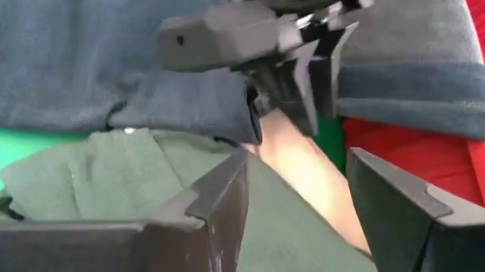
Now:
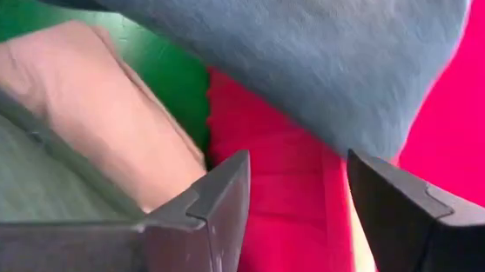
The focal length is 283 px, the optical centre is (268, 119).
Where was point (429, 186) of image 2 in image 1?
on the gripper
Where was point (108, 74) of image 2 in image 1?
[293, 136]
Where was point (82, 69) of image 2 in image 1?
[279, 135]
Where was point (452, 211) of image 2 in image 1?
on the gripper
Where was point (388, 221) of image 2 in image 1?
on the gripper
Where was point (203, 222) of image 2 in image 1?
on the gripper
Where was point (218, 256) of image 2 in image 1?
on the gripper
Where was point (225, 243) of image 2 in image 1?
on the gripper
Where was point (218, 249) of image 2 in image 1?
on the gripper
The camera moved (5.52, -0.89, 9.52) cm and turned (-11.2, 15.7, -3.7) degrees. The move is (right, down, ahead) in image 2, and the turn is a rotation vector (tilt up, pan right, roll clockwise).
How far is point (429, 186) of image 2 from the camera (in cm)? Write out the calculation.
In image 1: it moves with the camera, so can't triangulate
Depth by eye ≈ 7.2 cm
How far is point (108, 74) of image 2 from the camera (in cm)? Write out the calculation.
In image 1: (293, 136)
Lens distortion: small
Without the rotation = (293, 136) rotated by (11.2, -15.7, 3.7) degrees = (215, 79)
Parallax in x = 215 − 108 = 107 px
Pixels from centre = 215 − 268 = -53 px
Depth = (focal length × move right − pixels from centre × move ahead) / parallax = (283 × 5.52 − (-53) × 9.52) / 107 = (1562.16 − (-504.56)) / 107 = 2066.72 / 107 = 19.3 cm
